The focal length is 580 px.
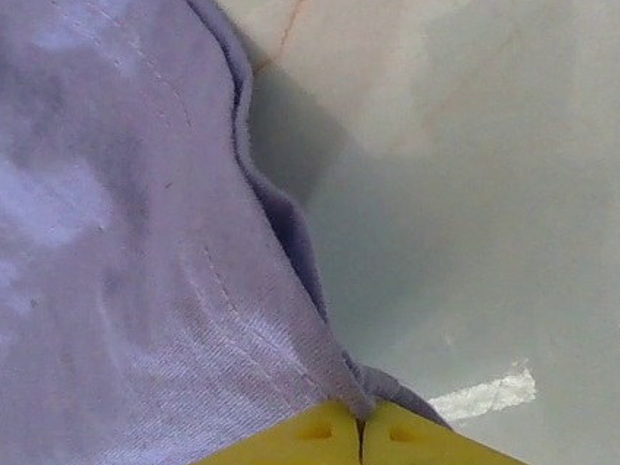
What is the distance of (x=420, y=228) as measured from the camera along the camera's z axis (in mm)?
124

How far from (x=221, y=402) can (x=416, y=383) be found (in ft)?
0.150

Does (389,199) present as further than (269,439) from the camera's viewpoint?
Yes

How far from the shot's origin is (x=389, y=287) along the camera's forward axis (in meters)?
0.130

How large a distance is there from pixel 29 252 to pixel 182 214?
4.9 centimetres

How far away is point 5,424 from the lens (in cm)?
17.2

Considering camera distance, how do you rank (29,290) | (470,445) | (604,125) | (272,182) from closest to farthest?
(470,445)
(604,125)
(272,182)
(29,290)

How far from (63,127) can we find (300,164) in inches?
2.25

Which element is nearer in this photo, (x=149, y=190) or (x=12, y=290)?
(x=149, y=190)

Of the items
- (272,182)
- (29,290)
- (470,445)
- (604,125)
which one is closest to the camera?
(470,445)

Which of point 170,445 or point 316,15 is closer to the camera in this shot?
point 316,15

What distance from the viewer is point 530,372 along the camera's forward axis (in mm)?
126

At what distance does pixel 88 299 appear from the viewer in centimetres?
15.1

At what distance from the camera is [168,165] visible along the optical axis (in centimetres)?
13.2

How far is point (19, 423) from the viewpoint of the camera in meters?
0.170

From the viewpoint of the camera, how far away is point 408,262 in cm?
12.7

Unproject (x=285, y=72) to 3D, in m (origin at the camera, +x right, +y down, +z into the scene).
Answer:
(-0.005, -0.034, 0.123)

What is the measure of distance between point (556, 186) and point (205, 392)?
0.301 ft

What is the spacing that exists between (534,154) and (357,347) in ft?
0.197

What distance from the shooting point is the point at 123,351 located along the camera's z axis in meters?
0.149

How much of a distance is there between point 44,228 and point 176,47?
5.9 cm

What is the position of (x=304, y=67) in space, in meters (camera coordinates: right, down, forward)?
(-0.001, -0.035, 0.121)

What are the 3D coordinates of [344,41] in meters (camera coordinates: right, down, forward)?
(0.007, -0.039, 0.117)
